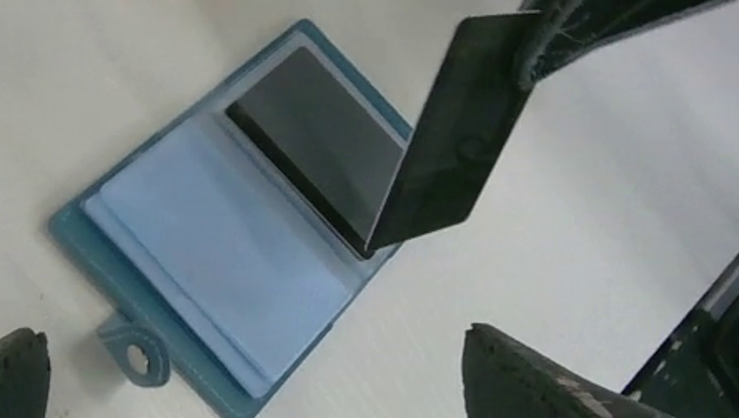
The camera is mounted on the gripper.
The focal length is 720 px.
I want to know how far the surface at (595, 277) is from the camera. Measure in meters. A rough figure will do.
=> Around 0.38 m.
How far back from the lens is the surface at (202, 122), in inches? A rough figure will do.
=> 11 in.
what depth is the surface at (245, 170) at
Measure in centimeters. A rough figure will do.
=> 29 cm from the camera.
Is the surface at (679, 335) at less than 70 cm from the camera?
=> Yep
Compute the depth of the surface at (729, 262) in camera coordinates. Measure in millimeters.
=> Roughly 446 mm.
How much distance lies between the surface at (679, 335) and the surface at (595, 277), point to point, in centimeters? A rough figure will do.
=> About 6 cm apart.
